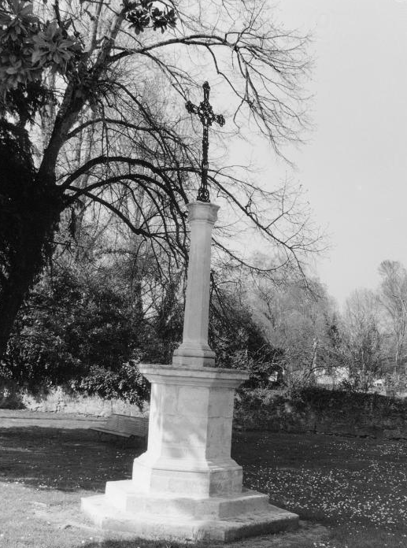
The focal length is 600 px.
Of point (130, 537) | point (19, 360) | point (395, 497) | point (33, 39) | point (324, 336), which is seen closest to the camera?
point (33, 39)

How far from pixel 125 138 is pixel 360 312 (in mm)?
25027

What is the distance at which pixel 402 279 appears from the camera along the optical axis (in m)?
37.3

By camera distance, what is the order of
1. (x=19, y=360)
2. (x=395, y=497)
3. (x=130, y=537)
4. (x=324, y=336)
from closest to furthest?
(x=130, y=537)
(x=395, y=497)
(x=19, y=360)
(x=324, y=336)

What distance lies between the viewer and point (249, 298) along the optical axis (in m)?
34.8

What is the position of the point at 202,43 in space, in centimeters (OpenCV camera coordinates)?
(-1, -423, 1102)

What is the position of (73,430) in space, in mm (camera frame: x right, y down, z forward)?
(-3616, 4349, 16751)

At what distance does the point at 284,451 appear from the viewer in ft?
50.1

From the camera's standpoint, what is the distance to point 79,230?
15511mm

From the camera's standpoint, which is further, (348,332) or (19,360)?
(348,332)

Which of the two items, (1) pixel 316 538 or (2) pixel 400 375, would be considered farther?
(2) pixel 400 375

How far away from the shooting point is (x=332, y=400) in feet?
69.6

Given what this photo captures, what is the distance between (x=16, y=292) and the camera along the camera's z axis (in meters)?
9.96

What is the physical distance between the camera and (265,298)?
13044 mm

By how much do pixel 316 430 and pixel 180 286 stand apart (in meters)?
11.3

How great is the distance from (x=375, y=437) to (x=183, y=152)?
1343 centimetres

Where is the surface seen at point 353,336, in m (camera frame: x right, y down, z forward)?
(6.01, 2.50, 24.09)

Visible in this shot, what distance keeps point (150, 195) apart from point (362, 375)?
47.5ft

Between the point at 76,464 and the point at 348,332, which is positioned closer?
the point at 76,464

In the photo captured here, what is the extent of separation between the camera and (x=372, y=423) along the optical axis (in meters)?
20.9

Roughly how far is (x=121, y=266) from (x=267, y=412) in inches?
296

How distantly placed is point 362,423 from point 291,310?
14.4 m

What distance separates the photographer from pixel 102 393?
20.4m
